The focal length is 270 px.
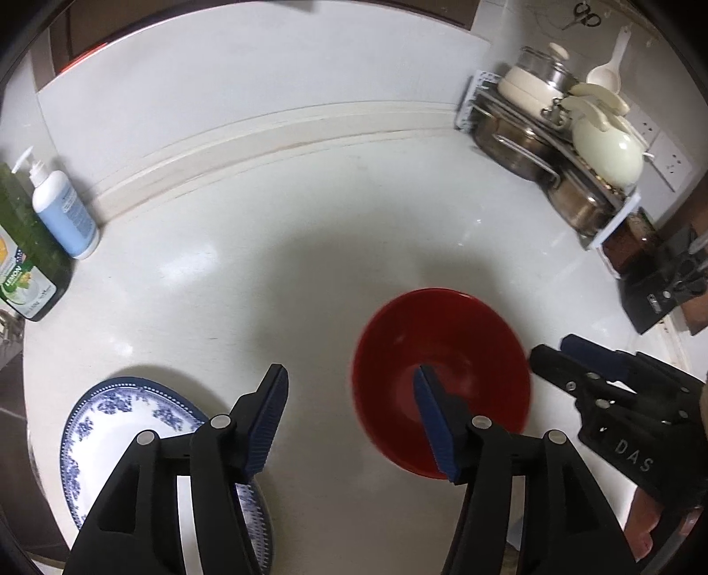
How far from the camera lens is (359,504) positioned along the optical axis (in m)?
0.166

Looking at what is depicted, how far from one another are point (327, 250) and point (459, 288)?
0.478ft

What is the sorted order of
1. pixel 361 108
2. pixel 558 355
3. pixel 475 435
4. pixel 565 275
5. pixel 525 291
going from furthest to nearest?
pixel 361 108, pixel 565 275, pixel 525 291, pixel 558 355, pixel 475 435

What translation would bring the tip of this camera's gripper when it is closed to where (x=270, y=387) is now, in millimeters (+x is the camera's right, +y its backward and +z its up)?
(-30, 36, 2)

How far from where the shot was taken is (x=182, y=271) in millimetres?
242

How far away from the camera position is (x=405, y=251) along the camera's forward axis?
0.288 meters

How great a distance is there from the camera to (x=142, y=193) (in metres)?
0.274

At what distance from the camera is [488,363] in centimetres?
17.9

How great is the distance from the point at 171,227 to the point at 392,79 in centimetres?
41.2

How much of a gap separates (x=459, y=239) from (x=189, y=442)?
0.329 meters

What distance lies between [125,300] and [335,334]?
0.231 meters

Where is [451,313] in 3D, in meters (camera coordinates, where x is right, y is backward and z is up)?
(0.071, -0.184, -0.009)

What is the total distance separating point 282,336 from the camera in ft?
0.741

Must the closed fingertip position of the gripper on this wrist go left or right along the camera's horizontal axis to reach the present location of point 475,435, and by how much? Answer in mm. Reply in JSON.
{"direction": "right", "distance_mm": 38}

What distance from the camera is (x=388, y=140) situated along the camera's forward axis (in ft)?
1.355

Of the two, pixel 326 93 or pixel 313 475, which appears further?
pixel 326 93

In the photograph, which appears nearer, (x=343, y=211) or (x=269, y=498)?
(x=269, y=498)

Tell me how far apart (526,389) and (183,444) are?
0.615 ft

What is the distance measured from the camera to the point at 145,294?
8.83 inches

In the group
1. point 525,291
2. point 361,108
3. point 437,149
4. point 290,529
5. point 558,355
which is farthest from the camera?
point 437,149

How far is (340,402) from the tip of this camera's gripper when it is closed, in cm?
8.9

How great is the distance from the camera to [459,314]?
0.601 ft

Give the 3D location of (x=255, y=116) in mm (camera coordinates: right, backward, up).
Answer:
(-135, -303, 259)

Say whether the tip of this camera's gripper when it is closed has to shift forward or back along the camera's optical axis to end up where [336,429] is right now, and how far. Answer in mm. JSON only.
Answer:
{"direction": "forward", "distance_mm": 64}

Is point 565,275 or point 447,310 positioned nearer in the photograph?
point 447,310

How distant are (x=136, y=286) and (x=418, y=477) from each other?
329mm

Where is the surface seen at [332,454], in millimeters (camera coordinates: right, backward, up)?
(-15, -184, -118)
